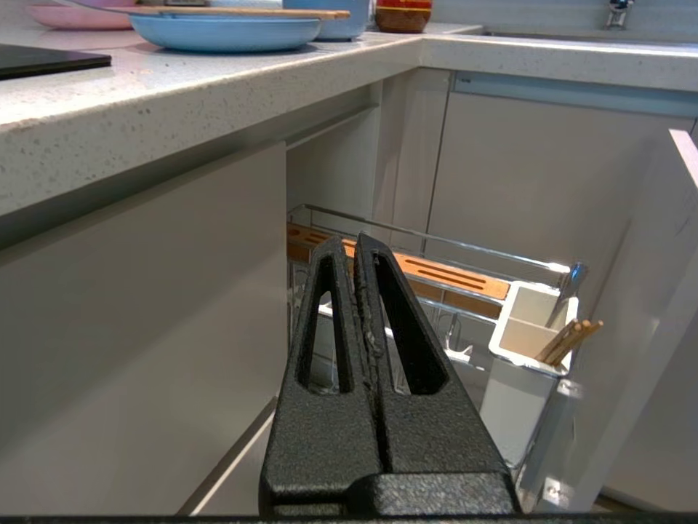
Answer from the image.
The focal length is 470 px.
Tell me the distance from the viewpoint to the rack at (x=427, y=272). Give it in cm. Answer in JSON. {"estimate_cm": 65.8}
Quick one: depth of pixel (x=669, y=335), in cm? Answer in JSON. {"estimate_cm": 39.9}
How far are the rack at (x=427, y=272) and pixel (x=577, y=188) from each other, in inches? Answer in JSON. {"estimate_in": 10.6}
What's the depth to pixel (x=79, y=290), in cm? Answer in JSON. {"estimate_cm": 28.2}
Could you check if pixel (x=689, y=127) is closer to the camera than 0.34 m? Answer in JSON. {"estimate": false}
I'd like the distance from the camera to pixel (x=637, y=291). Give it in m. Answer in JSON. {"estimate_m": 0.510}
